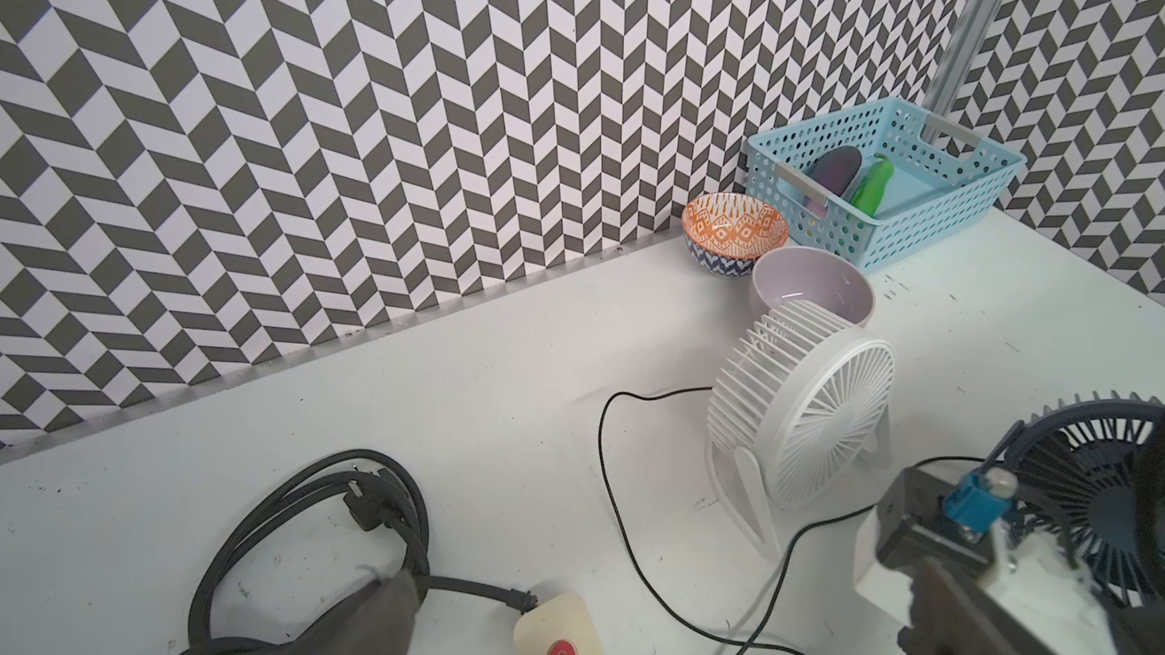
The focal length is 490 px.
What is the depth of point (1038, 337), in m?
0.516
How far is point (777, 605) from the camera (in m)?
0.331
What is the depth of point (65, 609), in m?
0.323
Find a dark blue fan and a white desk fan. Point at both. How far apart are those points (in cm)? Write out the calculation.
Dark blue fan: pixel (1101, 485), depth ≈ 30.4 cm
White desk fan: pixel (806, 421), depth ≈ 30.1 cm
Difference in the image plane ≈ 19.0 cm
Depth difference = 30.4 - 30.1 = 0.3 cm
Total distance = √(difference in the image plane² + depth difference²) = √(19.0² + 0.3²) = 19.0 cm
